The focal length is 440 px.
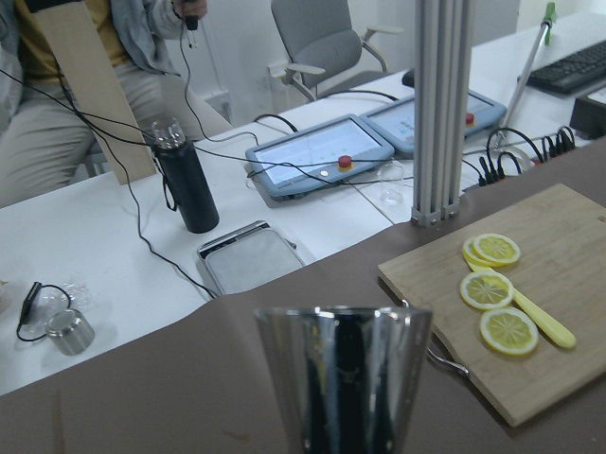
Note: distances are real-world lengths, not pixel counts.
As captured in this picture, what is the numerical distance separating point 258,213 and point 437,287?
1.521 feet

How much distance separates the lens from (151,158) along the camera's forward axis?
1070 millimetres

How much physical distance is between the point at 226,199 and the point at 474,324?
62.1cm

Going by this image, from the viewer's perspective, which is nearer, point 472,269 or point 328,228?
point 472,269

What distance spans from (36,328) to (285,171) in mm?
552

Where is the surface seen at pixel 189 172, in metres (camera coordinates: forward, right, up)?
(0.807, -0.209, 0.105)

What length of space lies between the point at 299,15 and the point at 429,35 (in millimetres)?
1609

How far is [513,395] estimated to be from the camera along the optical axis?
433 millimetres

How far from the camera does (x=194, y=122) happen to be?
1.272 meters

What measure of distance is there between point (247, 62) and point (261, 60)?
84 mm

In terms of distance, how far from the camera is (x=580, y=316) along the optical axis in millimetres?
489

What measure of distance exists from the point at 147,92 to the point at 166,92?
0.054 m

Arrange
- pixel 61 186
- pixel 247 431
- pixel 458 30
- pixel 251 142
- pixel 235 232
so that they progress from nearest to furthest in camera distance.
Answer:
pixel 247 431, pixel 458 30, pixel 235 232, pixel 251 142, pixel 61 186

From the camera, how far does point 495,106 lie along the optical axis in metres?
1.049

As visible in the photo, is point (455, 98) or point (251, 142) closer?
point (455, 98)

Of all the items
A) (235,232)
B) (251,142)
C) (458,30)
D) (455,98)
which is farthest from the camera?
(251,142)

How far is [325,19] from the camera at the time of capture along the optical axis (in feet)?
6.608

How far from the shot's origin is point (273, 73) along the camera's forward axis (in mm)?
2474

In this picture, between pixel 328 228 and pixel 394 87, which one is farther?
pixel 394 87

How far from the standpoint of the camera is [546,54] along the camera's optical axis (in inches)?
51.73

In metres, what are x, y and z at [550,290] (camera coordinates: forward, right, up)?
(0.521, 0.293, -0.073)

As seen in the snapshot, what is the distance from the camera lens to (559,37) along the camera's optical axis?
4.580 feet

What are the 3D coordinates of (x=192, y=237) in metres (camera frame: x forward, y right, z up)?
(0.885, -0.223, -0.017)
